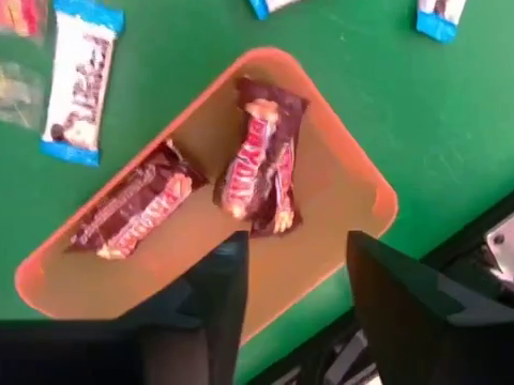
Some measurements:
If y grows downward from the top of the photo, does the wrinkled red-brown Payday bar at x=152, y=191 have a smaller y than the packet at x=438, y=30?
No
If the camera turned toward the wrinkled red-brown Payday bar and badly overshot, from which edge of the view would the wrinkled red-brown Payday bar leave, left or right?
Right
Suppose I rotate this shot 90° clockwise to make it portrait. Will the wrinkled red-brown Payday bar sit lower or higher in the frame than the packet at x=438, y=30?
Higher
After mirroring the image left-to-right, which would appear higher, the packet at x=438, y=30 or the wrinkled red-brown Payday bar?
The packet
